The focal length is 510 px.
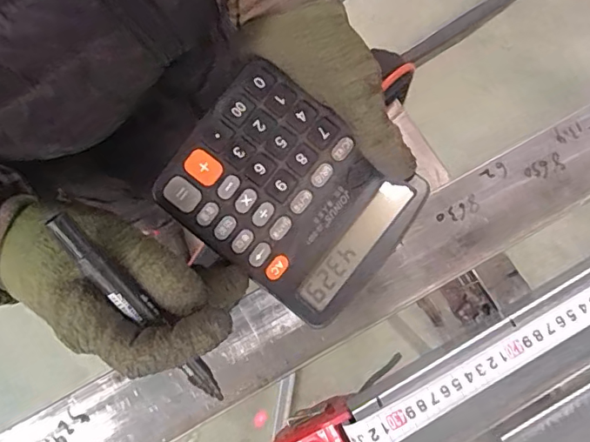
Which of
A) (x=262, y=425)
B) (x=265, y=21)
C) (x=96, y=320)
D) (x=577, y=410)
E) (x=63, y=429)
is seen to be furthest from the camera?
(x=262, y=425)

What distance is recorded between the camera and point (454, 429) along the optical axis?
0.36m

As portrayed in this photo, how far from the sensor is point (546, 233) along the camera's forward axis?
1286mm

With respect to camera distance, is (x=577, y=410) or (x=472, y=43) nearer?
(x=577, y=410)

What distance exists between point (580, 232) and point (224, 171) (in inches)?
48.74

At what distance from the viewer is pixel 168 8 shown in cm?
25.3

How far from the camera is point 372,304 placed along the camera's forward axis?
44.9 cm

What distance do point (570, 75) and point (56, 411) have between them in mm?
1403

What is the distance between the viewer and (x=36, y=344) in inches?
51.29

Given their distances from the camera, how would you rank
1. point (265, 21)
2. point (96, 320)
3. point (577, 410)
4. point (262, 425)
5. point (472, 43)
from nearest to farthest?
1. point (96, 320)
2. point (265, 21)
3. point (577, 410)
4. point (262, 425)
5. point (472, 43)

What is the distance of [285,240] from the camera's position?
32.7 centimetres

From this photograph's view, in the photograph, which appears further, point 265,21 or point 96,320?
point 265,21

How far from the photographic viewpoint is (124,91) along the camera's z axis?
0.29 m

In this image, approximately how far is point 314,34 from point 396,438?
276mm

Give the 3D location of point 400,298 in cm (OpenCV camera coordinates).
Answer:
(9.3, 6.8, 44.8)

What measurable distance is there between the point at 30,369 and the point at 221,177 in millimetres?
1215

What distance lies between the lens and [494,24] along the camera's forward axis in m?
1.38

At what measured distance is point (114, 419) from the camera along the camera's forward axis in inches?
16.80

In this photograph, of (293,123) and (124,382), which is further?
(124,382)

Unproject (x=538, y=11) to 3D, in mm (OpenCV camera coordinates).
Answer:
(662, -570, 1387)

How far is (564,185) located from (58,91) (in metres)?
0.42

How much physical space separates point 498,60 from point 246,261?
4.118 ft

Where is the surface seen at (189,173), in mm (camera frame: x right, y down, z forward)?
(-67, -30, 324)
